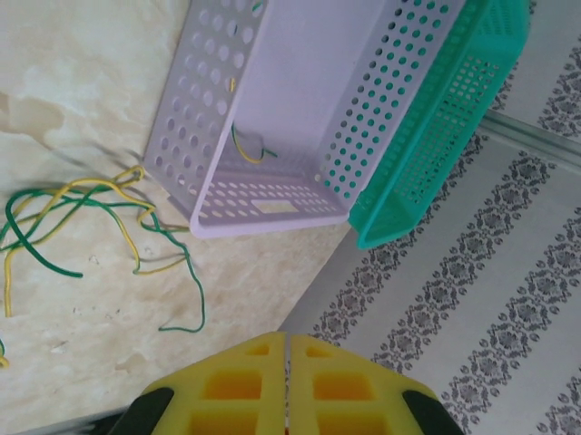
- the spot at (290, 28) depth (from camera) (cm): 31.7
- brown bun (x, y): not visible
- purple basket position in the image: (272, 195)
